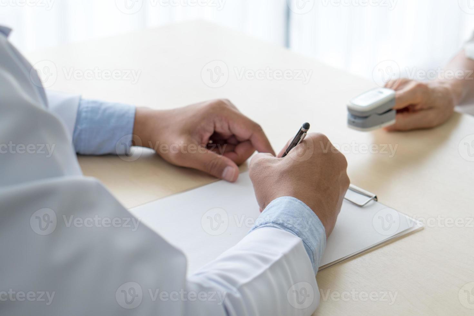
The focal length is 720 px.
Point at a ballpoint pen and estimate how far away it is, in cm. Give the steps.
Location: (297, 138)
Edges: (282, 157), (309, 123)
Span in the image = sqrt((309 - 282)^2 + (157 - 123)^2) = 43 px
Actual span: about 4.7 cm
Depth = focal length * actual span / span in the image = 720 * 4.7 / 43 = 78.7 cm
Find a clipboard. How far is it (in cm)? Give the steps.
Location: (243, 214)
Edges: (132, 212), (421, 228)
Span in the image = sqrt((421 - 132)^2 + (228 - 212)^2) = 289 px
Actual span: about 31.2 cm
Depth = focal length * actual span / span in the image = 720 * 31.2 / 289 = 77.7 cm
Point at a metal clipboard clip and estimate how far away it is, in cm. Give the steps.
Location: (359, 193)
Edges: (346, 192), (377, 200)
Span in the image = sqrt((377 - 346)^2 + (200 - 192)^2) = 32 px
Actual span: about 3.7 cm
Depth = focal length * actual span / span in the image = 720 * 3.7 / 32 = 83.2 cm
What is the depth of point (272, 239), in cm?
69.1
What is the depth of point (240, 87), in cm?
108.9
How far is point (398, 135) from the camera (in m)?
0.968
